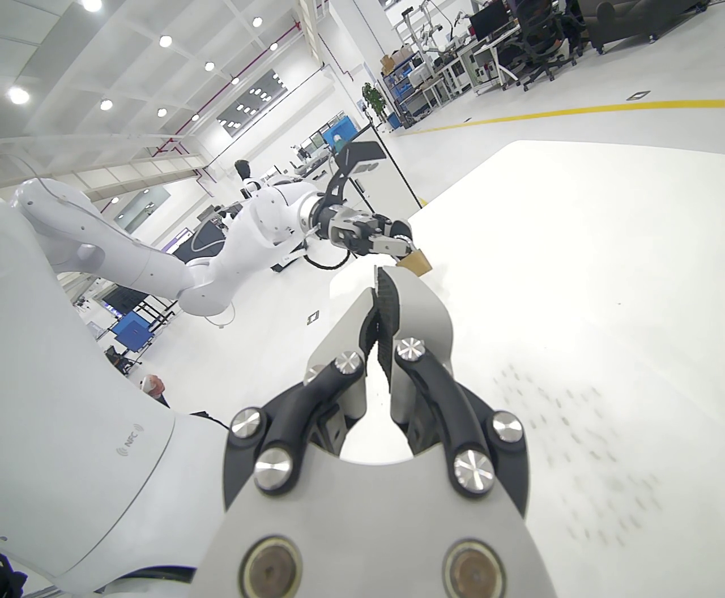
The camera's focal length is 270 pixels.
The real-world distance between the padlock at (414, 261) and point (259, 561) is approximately 13 inches.
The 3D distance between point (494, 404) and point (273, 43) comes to 325 inches.
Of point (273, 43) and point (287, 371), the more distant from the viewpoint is point (273, 43).
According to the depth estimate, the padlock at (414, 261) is 14 inches from the camera.
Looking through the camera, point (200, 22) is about 145 inches away.
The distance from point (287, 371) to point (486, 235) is 78 inches.
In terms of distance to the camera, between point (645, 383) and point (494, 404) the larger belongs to point (494, 404).
